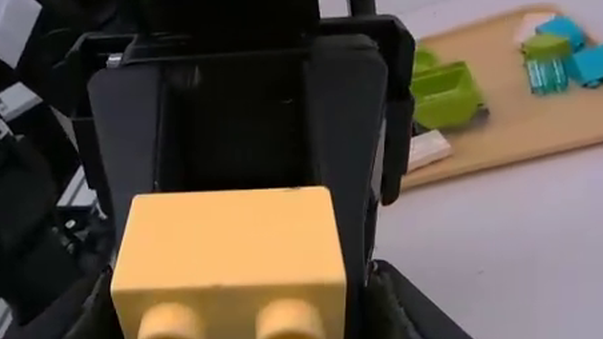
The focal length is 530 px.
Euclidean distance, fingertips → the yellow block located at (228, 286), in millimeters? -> ~26 millimeters
